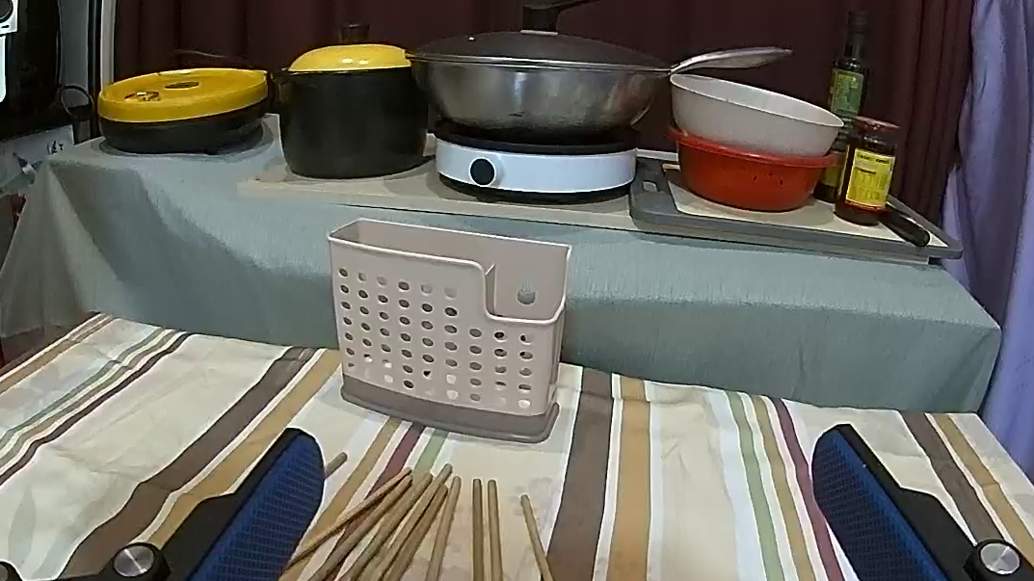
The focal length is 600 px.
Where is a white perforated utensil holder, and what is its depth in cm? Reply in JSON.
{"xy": [448, 321], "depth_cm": 42.9}
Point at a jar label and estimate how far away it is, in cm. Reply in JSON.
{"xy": [865, 186], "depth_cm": 65.9}
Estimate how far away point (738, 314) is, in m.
0.570
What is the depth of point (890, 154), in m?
0.642
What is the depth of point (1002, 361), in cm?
55.5
